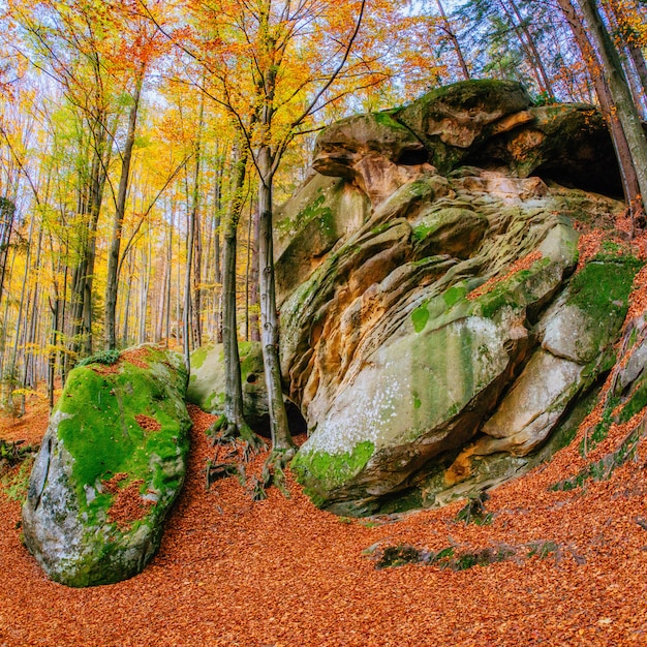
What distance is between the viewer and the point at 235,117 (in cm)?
1028

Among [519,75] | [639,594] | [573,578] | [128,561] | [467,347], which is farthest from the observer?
[519,75]

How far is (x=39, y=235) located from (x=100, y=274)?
6313mm

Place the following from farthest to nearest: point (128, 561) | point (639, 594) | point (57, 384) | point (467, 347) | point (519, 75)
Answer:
point (57, 384)
point (519, 75)
point (467, 347)
point (128, 561)
point (639, 594)

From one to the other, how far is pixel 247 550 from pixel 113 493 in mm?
2632

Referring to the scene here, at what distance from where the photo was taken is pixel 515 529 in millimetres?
5477

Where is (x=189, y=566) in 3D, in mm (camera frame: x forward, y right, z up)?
(6973, -2224, -4044)

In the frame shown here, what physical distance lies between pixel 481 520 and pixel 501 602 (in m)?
2.42

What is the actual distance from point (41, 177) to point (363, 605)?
1780cm

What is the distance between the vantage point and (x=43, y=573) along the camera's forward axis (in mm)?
7020

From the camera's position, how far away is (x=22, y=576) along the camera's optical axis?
275 inches

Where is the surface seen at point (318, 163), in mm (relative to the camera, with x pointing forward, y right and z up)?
(13062, -145, 4971)

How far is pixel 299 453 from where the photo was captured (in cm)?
978

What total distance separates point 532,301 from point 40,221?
1584 centimetres

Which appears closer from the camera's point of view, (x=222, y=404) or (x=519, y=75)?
(x=222, y=404)

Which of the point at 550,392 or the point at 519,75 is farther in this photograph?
the point at 519,75

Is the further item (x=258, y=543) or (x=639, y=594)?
(x=258, y=543)

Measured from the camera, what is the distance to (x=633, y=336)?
691 centimetres

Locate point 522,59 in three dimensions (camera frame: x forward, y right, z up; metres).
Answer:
(17.55, 8.32, 11.04)

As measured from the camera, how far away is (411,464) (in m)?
8.11

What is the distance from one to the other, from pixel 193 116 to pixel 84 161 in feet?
13.5

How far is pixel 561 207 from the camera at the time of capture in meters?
10.5

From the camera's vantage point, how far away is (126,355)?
36.4 feet
